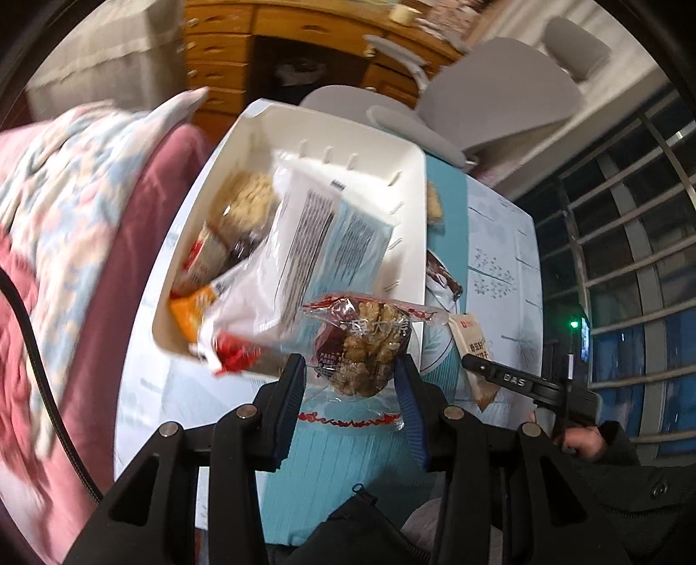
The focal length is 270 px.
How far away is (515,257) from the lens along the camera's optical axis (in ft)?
1.49

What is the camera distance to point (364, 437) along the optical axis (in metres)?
0.29

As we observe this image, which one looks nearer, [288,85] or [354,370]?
[354,370]

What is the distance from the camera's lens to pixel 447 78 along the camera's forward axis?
59.9cm

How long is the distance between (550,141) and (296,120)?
20.14 inches

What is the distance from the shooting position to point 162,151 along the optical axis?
16.48 inches

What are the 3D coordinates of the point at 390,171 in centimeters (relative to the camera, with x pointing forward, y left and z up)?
(37.1, -6.7, 18.7)

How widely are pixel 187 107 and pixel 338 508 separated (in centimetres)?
85.1

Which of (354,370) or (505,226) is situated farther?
(505,226)

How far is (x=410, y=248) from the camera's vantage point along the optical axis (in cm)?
30.6

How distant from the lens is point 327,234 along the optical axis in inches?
8.31

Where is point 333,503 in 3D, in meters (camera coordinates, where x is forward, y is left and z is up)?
(0.260, 0.015, -0.261)

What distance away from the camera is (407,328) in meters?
0.12

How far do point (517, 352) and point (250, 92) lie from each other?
4.574ft

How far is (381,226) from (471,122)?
0.54 meters

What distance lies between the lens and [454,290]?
38.2 centimetres

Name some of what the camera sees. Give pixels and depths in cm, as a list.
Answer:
- walnut pack (363, 348): 11.1 cm

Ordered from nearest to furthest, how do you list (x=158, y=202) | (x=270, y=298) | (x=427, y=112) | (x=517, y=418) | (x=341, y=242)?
(x=270, y=298), (x=341, y=242), (x=517, y=418), (x=158, y=202), (x=427, y=112)
